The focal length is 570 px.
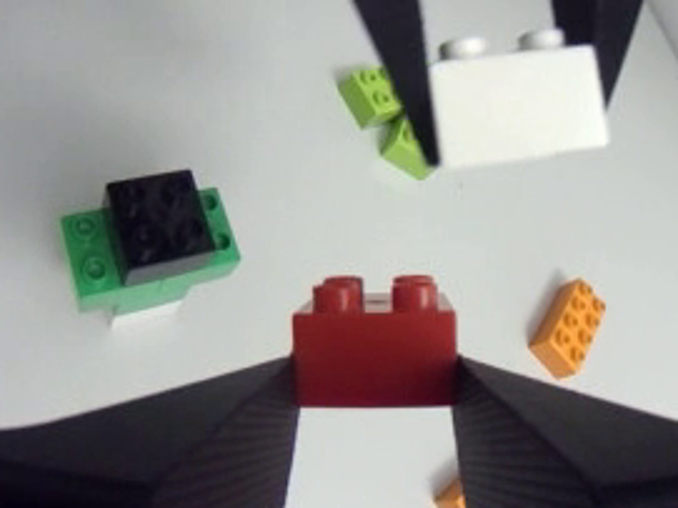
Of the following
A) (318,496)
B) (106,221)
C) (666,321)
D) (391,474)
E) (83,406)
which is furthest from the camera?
(666,321)

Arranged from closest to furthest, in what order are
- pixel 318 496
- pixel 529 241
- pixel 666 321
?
pixel 318 496 → pixel 529 241 → pixel 666 321

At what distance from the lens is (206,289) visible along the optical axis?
262 millimetres

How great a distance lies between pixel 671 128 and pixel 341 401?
24.80 inches

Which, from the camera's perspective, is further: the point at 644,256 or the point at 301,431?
the point at 644,256

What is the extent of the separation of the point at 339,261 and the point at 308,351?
0.615ft

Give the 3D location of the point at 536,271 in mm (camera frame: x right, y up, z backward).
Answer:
(133, -13, -368)

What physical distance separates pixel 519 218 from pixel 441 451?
17.5cm

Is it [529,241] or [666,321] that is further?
[666,321]

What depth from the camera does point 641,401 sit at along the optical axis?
0.373 m

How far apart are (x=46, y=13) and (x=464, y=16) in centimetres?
33.4

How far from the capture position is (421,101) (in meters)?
0.098

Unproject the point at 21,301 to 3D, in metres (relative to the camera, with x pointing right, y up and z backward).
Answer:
(-0.137, -0.022, -0.219)

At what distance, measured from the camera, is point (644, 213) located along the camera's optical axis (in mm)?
468

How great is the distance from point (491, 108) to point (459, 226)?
0.260m

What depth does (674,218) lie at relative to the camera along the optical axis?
49.6cm

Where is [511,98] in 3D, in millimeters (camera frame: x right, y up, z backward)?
(30, 27, -95)

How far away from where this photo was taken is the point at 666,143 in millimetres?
553

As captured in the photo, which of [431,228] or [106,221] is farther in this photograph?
[431,228]

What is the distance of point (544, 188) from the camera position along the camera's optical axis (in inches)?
15.97

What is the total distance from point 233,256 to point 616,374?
0.981 ft

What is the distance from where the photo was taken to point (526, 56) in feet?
0.306

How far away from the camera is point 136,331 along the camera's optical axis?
239mm
